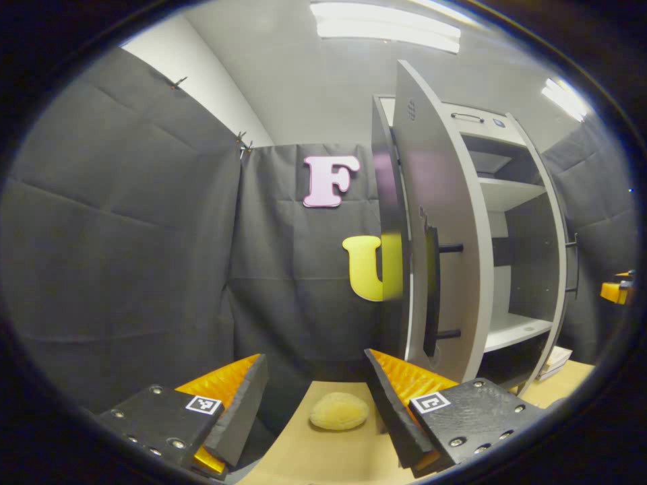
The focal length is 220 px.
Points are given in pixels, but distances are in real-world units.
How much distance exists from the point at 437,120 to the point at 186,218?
871 millimetres

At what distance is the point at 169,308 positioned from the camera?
58.0 cm

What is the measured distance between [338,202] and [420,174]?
0.755 meters

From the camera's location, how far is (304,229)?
1.036 meters

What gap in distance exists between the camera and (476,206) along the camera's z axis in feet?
0.564

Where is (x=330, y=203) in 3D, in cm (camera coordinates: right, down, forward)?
(3.7, -22.8, 108.1)

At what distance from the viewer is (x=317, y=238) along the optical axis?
1021 millimetres

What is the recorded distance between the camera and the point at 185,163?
28.10 inches

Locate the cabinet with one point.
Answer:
[524, 222]

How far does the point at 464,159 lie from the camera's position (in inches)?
7.15

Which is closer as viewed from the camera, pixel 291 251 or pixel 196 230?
pixel 196 230

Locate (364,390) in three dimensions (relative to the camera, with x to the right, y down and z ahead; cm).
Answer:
(19.4, 75.7, 74.7)

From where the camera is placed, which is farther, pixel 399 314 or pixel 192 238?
pixel 192 238

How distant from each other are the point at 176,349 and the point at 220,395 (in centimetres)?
75.6

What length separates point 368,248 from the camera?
0.976 metres

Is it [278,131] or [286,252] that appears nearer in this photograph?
[286,252]

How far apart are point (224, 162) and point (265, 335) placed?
1027 mm

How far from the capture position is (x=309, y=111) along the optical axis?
2.253 metres
